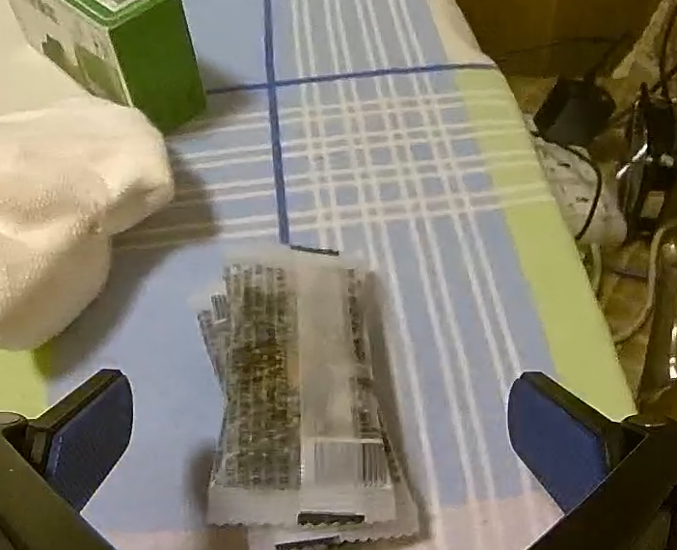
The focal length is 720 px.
depth at the crumpled white towel near column 52, row 208:
7.9 inches.
measured depth of the spot at pixel column 52, row 401:
8.0 inches.
closest to lens, the spot at pixel column 22, row 249 or the spot at pixel column 83, row 62:
The spot at pixel column 22, row 249.
the spot at pixel column 474, row 140 z distance from camera:
10.3 inches.
how much farther the spot at pixel column 627, row 16 is than the spot at pixel column 142, row 205:
24.5 inches.
the spot at pixel column 627, row 16 ↔ the crumpled white towel near column 52, row 208 distance:
33.4 inches.
the spot at pixel column 289, row 489 distance from lens:
6.3 inches.
Euclidean the spot at pixel column 474, row 140–the spot at pixel column 142, row 205:
4.8 inches.
